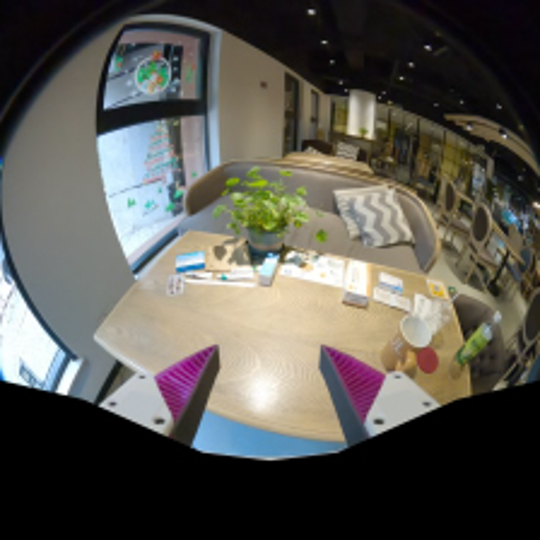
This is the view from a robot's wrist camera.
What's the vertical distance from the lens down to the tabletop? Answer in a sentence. The camera is at 45.9 centimetres.
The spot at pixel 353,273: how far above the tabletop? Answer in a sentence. Its height is 5.2 centimetres.
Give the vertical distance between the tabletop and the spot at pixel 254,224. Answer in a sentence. Its height is 13.8 centimetres.
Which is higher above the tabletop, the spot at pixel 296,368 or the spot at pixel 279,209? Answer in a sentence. It's the spot at pixel 279,209.
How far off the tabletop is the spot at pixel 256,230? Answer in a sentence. It's 11.8 centimetres up.
